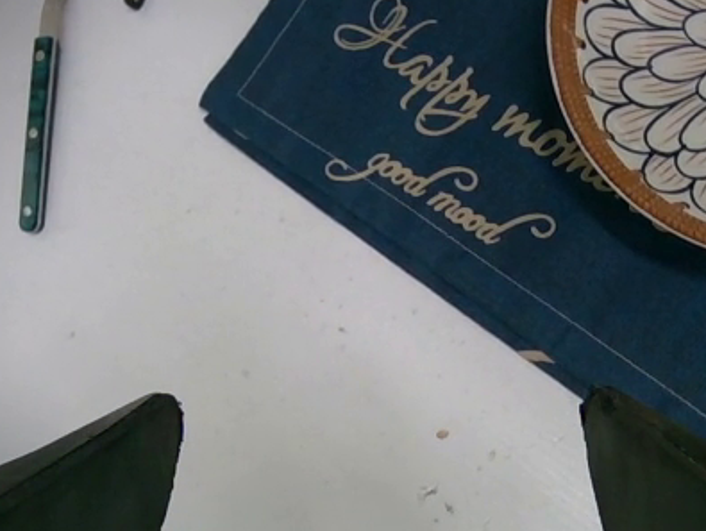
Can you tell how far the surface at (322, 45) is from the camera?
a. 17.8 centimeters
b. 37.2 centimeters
b
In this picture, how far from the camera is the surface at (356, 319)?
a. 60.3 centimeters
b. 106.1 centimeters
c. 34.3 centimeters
c
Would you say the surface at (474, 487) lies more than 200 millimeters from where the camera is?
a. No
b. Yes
b
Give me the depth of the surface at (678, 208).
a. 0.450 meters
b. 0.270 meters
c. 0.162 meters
b
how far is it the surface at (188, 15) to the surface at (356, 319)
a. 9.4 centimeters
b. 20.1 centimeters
b
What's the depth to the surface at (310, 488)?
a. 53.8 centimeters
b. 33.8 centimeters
b
